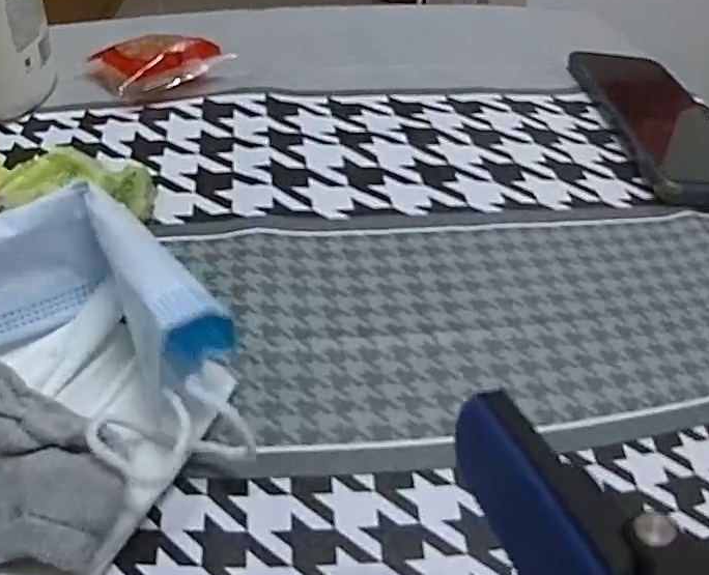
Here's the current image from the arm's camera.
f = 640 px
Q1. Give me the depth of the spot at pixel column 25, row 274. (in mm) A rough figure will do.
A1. 199mm

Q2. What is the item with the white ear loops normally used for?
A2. It is worn over the nose and mouth to help block germs and dust.

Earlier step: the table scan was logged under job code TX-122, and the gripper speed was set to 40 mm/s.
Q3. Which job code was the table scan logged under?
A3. TX-122

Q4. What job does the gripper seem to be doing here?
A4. It seems to be handling or tidying items on a table, though it isn't clear which one it is going for.

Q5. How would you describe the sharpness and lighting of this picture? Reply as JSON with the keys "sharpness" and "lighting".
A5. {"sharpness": "somewhat soft", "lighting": "fairly even indoor light"}

